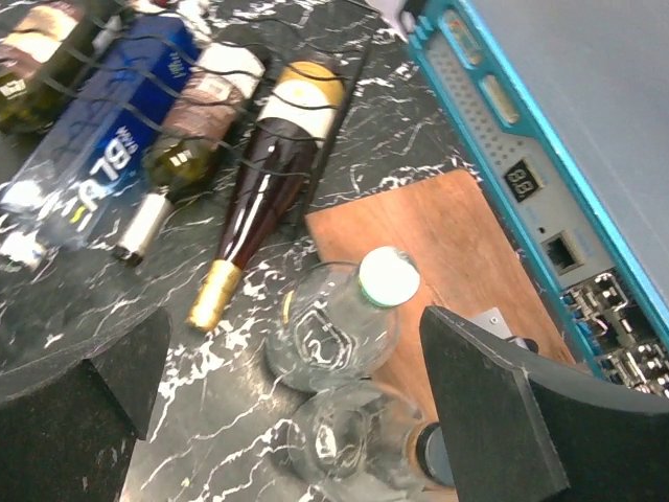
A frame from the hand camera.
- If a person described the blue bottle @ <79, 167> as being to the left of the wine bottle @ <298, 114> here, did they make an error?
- no
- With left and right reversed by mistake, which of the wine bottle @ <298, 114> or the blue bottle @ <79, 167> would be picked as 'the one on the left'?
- the wine bottle
